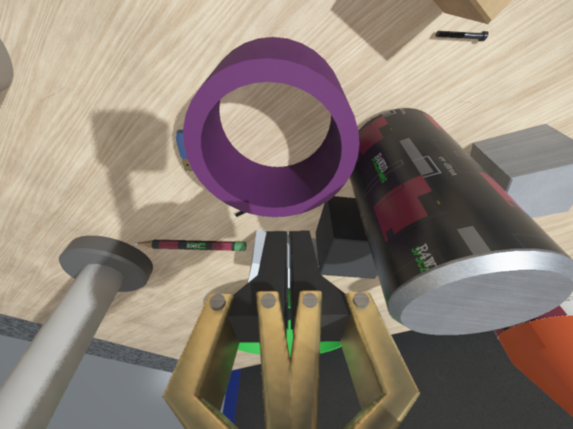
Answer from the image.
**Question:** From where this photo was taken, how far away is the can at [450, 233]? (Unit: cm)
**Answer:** 8.7

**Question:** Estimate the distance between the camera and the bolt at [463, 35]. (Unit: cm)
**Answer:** 12.9

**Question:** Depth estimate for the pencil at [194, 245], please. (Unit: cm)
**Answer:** 25.5

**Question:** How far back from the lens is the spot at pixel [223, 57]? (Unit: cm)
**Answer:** 14.1

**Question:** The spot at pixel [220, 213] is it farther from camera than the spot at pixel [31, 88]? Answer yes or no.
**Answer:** yes

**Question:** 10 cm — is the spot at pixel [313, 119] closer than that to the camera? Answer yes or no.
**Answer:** no

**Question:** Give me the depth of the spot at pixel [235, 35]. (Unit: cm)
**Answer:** 13.3

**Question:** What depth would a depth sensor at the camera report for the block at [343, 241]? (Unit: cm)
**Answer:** 17.9

